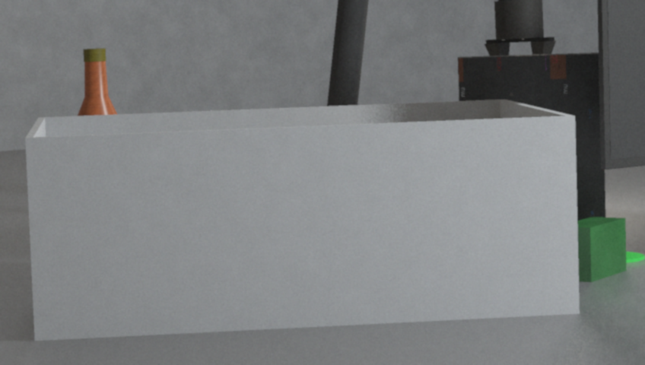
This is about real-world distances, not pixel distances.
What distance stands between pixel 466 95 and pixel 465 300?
1.907 feet

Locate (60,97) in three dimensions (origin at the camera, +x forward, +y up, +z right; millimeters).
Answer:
(5214, 218, -675)

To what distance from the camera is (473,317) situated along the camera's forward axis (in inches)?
88.03

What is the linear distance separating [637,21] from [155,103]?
9.821ft

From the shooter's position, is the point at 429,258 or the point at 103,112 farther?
the point at 103,112

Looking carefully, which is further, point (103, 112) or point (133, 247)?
point (103, 112)

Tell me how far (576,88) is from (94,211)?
0.834 m

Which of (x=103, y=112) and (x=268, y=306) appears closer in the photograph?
(x=268, y=306)

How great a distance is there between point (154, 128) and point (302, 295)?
1.474 feet

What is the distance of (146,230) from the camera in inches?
86.22

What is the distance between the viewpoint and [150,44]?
5.340 metres

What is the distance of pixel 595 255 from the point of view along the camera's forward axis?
2496 millimetres

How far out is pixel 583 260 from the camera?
2.488 meters

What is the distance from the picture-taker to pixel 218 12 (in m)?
5.441

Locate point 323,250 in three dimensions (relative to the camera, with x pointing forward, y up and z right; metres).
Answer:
(2.212, -0.074, 0.001)

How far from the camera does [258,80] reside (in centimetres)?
551.9

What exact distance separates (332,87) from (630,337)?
3.514 ft

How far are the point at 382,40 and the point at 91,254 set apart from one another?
3592 mm

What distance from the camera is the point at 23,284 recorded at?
2.643 meters

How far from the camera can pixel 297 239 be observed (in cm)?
220.8

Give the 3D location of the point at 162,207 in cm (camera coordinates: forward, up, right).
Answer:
(219.0, -2.7, -17.3)
